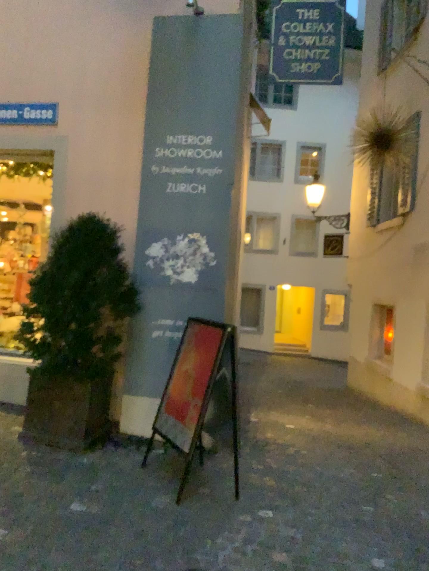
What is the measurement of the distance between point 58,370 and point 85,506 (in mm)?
1054

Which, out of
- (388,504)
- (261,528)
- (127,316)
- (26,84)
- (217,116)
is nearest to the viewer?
(261,528)

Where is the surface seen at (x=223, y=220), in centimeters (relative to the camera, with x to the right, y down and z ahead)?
(8, -51, 415)

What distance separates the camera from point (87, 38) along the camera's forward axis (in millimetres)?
4453

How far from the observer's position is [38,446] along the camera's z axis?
11.5 feet

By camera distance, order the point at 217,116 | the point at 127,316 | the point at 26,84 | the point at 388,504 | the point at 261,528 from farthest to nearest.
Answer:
the point at 26,84 > the point at 217,116 > the point at 127,316 > the point at 388,504 > the point at 261,528

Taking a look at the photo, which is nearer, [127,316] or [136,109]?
[127,316]

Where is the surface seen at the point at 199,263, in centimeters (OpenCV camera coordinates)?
(-13, -14, 417)

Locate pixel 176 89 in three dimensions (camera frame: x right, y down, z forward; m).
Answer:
(-0.33, -1.70, 4.26)

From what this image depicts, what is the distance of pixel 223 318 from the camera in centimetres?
409

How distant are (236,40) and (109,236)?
2.11 m

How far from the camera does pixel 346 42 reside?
4.58 m

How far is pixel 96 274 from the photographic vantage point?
369 centimetres

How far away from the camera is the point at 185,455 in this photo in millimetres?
3100

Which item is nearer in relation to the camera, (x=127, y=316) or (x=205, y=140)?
(x=127, y=316)

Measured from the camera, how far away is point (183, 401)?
3.23 meters

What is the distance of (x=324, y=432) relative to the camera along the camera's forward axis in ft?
16.3

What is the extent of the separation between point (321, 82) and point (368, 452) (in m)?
3.61

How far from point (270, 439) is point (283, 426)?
17.6 inches

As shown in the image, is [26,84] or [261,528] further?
[26,84]

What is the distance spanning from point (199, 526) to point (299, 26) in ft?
14.1

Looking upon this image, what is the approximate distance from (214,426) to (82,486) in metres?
0.92

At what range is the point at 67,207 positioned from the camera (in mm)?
4402
